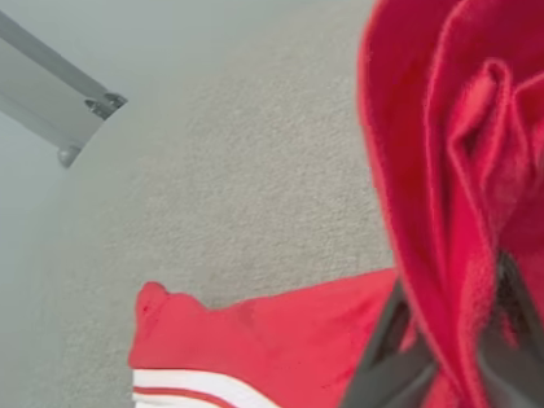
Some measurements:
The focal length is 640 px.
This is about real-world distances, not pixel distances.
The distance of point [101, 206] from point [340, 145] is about 26.8 cm.
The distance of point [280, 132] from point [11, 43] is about 86.8 cm.
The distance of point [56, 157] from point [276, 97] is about 79.0 cm.
